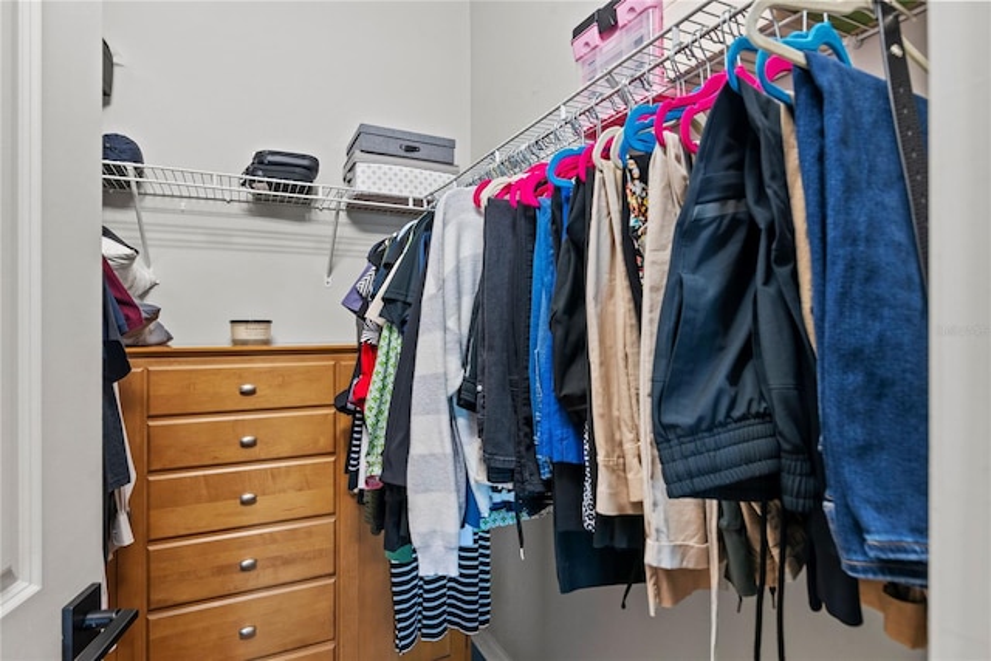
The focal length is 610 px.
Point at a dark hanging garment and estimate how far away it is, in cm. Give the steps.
Location: (736, 324)
Edge pixels: (736, 92), (736, 497)
Apparent size = 497 − 92 = 405 px
True size ≈ 46.8 cm
Distance = focal length × true size ÷ apparent size = 610 × 46.8 ÷ 405 = 70.5 cm
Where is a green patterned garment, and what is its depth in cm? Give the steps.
Location: (381, 401)
Edge pixels: (369, 486), (390, 324)
Apparent size = √((390 − 369)² + (486 − 324)²) = 163 px
True size ≈ 40.6 cm
Distance = focal length × true size ÷ apparent size = 610 × 40.6 ÷ 163 = 151.9 cm
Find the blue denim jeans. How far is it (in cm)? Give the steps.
Location: (864, 322)
Edge pixels: (836, 62), (888, 578)
Apparent size = √((888 − 836)² + (578 − 62)²) = 519 px
True size ≈ 49.3 cm
Distance = focal length × true size ÷ apparent size = 610 × 49.3 ÷ 519 = 57.9 cm
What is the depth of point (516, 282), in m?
1.17
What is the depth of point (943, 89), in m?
0.44
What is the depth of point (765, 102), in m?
0.73
